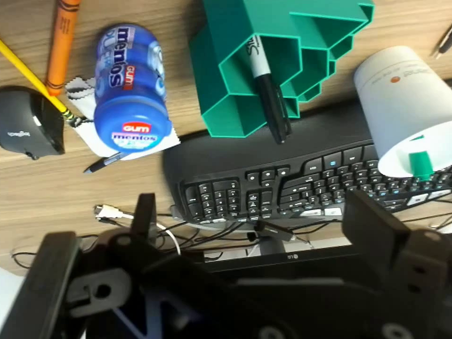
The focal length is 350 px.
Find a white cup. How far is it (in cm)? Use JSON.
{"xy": [400, 93], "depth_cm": 29.7}
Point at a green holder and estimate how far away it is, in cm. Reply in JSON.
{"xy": [208, 70], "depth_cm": 25.4}
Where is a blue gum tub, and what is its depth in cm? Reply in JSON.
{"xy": [128, 89], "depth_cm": 22.8}
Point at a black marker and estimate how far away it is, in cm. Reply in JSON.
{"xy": [273, 101], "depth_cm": 23.1}
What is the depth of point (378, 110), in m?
0.308
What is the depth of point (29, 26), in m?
0.266
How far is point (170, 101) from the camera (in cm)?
35.9
